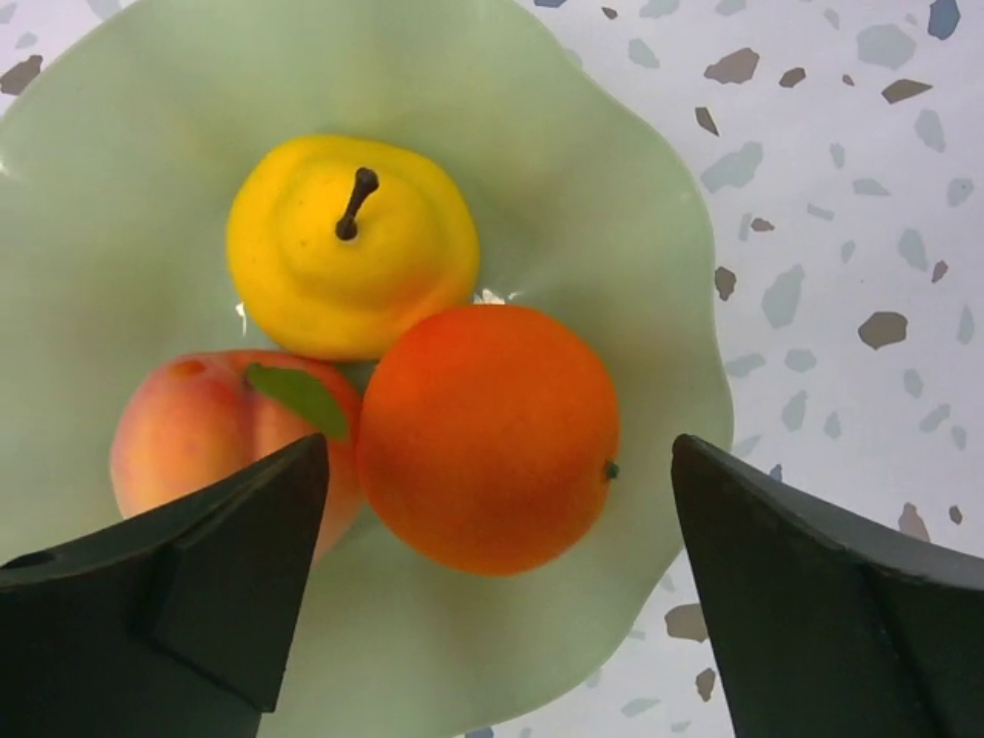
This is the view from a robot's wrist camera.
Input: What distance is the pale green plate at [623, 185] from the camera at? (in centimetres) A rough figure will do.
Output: 17 centimetres
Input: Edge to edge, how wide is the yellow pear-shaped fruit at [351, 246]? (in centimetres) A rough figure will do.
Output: 7 centimetres
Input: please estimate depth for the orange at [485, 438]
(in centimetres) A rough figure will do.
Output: 15 centimetres
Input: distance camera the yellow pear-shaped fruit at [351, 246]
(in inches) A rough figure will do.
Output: 6 inches
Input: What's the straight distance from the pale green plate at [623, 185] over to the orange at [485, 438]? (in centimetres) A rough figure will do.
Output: 8 centimetres
